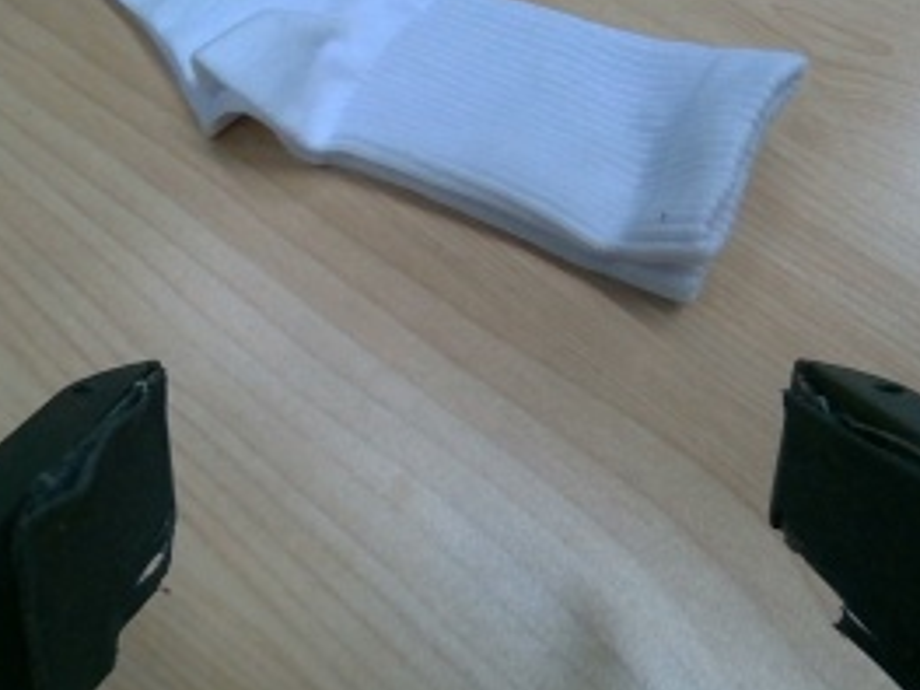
- Planning a pinch grasp on the ribbed cuff: how wide is it?
- 0.098 m
- how far away is the ribbed cuff from the camera in this shot
- 0.198 m
